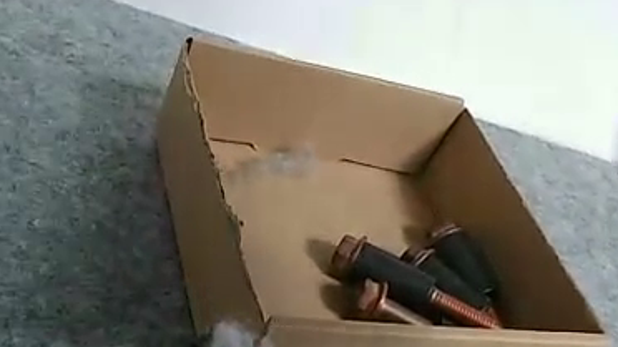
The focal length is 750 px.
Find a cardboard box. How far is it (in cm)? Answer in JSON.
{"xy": [404, 163], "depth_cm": 39.1}
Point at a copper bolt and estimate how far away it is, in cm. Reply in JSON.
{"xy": [374, 304], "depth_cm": 29.9}
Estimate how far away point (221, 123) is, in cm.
34.6
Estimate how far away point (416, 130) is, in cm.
37.6
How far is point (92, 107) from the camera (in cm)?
33.8
